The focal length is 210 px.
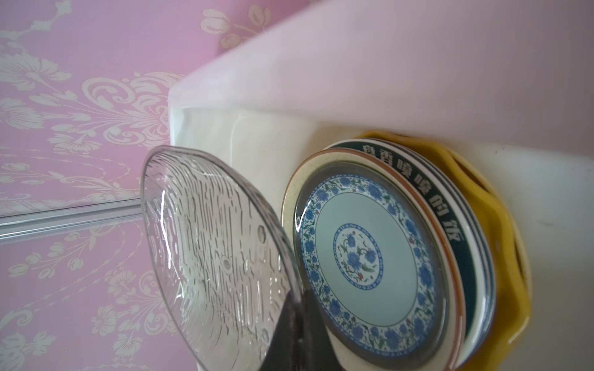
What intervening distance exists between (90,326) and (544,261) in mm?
670

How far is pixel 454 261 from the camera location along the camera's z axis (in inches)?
4.30

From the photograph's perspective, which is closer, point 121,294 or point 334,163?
point 334,163

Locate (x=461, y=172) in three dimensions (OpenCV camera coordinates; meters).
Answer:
(0.101, -0.005, 0.130)

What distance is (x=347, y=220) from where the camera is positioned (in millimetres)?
192

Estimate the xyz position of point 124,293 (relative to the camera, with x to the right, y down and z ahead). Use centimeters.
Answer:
(-37.8, 22.8, 45.1)

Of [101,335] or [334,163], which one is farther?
[101,335]

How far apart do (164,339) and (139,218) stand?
0.262 metres

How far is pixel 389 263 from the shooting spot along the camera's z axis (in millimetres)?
161

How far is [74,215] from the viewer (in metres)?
0.433

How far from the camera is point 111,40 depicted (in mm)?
172

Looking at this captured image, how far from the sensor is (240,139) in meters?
0.197

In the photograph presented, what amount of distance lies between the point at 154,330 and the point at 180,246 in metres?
0.454

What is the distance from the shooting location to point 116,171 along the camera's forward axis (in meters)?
0.359

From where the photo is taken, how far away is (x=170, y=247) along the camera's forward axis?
0.165m

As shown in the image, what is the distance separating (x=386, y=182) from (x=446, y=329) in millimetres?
87

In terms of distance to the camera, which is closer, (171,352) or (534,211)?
(534,211)

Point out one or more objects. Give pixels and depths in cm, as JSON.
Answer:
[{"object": "dark-rimmed plate", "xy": [450, 206], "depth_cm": 12.3}, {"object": "blue patterned plate", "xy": [363, 257], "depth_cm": 18.1}, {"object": "yellow scalloped plate", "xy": [510, 257], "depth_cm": 11.6}]
